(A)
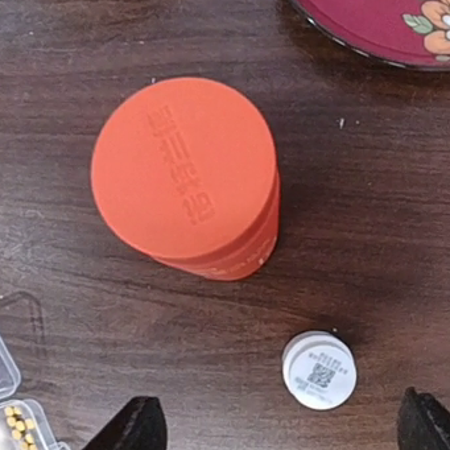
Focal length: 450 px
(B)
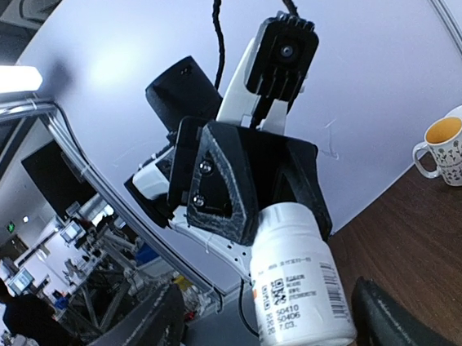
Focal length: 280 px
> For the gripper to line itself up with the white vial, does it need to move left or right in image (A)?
right
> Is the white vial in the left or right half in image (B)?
right
